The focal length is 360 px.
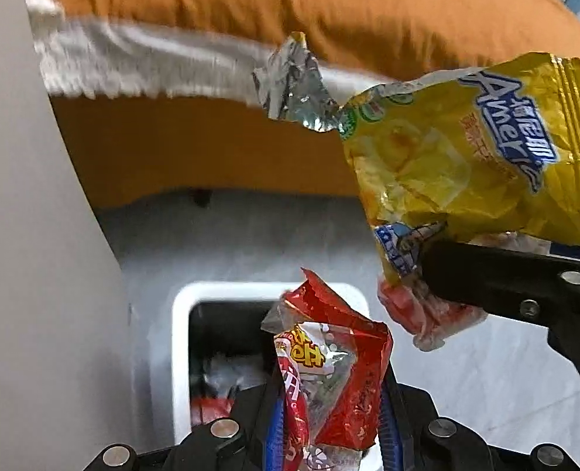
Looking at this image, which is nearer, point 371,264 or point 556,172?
point 556,172

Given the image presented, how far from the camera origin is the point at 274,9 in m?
0.332

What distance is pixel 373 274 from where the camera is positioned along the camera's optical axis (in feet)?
2.484

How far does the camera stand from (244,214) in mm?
772

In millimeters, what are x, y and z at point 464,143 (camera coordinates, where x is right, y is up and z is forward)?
(46, 26, 87)

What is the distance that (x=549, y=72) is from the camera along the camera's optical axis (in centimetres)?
6.7

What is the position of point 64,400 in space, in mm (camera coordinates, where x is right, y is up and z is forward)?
(-202, -134, 245)

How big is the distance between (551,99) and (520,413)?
87.5cm

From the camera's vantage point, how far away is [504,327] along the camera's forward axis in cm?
75.8

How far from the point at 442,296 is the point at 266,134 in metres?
0.423

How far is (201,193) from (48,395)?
566 millimetres

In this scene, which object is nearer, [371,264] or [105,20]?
[105,20]

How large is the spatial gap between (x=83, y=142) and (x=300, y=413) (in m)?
0.471

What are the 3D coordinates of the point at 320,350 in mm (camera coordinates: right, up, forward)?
(9, -33, 100)

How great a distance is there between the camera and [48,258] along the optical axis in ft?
0.826

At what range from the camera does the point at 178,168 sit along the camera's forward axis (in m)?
0.531

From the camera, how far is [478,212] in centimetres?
8.7

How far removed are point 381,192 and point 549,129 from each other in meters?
0.052

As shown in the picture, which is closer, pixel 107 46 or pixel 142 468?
pixel 142 468

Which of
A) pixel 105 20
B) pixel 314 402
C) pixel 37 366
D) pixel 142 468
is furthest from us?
pixel 105 20

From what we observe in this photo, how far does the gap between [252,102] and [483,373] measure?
72.3 centimetres

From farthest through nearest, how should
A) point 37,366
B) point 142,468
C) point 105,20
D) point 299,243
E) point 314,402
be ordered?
1. point 299,243
2. point 105,20
3. point 37,366
4. point 314,402
5. point 142,468

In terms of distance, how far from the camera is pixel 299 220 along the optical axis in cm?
78.9
